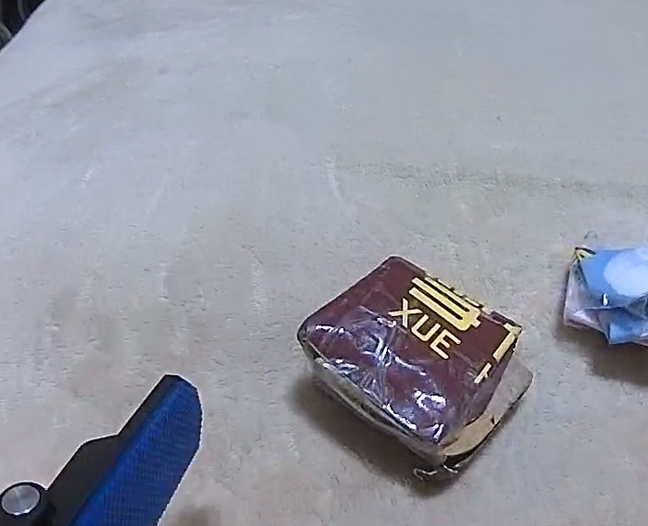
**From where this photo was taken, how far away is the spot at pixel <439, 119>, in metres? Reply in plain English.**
Approximately 0.283 m.

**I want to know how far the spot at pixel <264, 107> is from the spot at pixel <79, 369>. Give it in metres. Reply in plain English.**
Roughly 0.163 m in a straight line.

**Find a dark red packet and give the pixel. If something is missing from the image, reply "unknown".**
<416, 360>

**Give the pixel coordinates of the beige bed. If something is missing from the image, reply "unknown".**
<263, 125>

